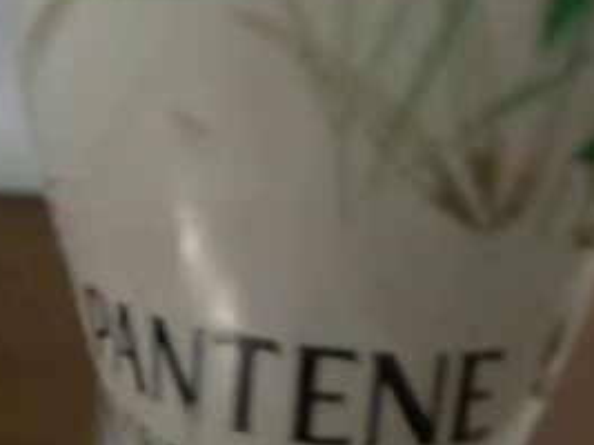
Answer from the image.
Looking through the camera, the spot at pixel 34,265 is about 0.316 m away.
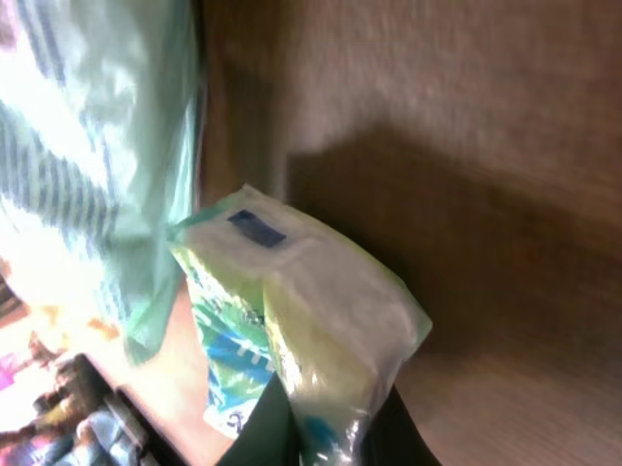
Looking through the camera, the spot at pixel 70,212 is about 0.101 m away.
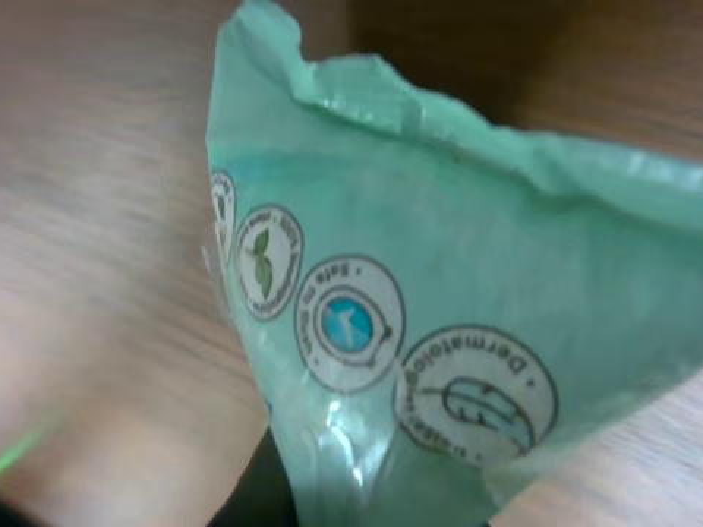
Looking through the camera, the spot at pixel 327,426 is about 0.061 m away.
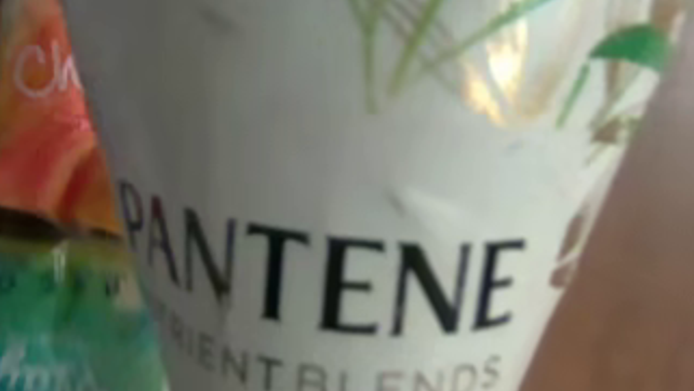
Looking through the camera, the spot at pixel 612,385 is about 0.206 m away.
